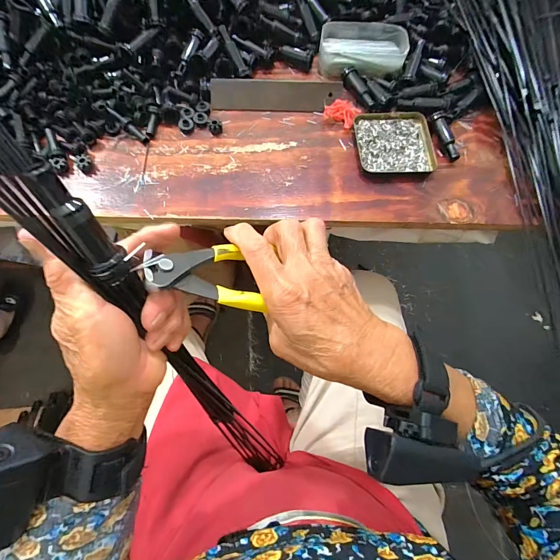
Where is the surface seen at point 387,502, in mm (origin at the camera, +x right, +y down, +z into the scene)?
(121, 250, 363)

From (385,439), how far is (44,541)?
0.737 ft

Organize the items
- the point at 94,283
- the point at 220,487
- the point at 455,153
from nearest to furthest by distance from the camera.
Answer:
1. the point at 94,283
2. the point at 220,487
3. the point at 455,153

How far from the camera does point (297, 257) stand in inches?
9.50

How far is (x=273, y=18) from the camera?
45.2 cm

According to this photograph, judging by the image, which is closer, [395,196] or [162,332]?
[162,332]

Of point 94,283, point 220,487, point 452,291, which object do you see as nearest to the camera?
point 94,283

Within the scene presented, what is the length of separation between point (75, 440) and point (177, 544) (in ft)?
0.722

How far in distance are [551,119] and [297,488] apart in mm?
523

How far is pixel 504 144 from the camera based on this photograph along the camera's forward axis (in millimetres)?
419

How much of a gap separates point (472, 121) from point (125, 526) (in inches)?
22.71

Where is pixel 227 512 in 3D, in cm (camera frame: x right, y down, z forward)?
(-5.6, 24.8, 34.4)

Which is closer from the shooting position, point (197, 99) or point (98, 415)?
point (98, 415)

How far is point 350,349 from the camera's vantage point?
0.721 ft

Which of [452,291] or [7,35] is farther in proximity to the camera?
[452,291]

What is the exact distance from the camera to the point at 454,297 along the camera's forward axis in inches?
45.39

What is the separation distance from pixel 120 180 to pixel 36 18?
0.729 feet

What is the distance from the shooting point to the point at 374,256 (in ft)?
3.754

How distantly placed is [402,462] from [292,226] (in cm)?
17.6

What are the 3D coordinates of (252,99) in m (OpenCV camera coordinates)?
(-0.038, -0.250, 0.445)

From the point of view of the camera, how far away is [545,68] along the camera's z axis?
39.9cm

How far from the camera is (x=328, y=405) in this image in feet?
1.494

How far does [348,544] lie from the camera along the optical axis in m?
0.222
